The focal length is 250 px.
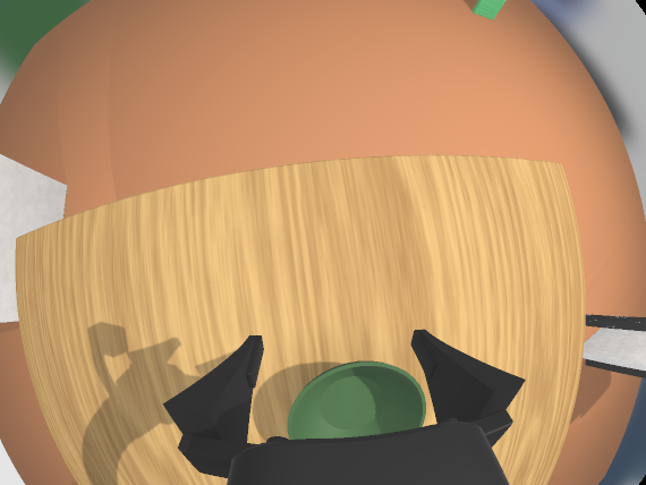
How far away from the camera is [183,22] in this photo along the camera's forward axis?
110.7 cm

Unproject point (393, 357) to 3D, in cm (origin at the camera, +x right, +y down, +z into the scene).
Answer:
(6.3, 10.1, 19.9)

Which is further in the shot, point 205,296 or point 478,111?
point 478,111

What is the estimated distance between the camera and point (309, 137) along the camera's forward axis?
1.010 metres

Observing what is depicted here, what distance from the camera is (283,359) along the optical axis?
7.61 inches

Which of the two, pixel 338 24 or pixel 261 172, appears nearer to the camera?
pixel 261 172

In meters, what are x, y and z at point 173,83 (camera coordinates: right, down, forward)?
(-0.817, -0.889, 1.020)

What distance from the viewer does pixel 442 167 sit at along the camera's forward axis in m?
0.227

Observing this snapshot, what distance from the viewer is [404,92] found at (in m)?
1.086

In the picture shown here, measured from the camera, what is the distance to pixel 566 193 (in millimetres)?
243

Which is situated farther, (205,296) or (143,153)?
(143,153)

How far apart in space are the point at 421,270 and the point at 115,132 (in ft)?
5.218

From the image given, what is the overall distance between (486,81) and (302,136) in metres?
1.340

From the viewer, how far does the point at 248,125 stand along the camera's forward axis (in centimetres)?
100.3

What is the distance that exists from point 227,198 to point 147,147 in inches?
45.65

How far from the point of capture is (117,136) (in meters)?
0.959

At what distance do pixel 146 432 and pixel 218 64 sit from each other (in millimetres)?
1531
